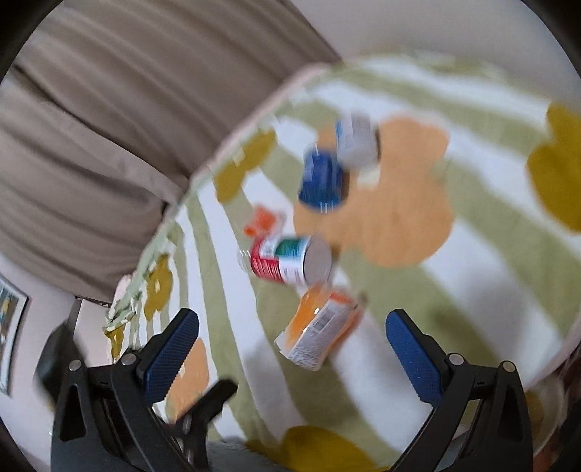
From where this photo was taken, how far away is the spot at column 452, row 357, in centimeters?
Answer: 6 cm
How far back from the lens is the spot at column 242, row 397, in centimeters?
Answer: 29 cm
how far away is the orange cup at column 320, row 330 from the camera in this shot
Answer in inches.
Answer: 8 in
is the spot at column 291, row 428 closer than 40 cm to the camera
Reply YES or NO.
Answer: YES
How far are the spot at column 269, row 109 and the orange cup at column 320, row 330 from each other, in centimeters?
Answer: 82 cm
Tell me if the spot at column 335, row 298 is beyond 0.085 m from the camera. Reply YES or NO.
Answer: YES
